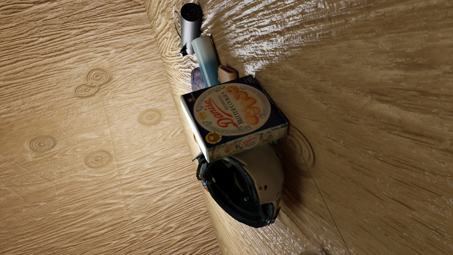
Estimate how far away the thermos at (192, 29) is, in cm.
113.5
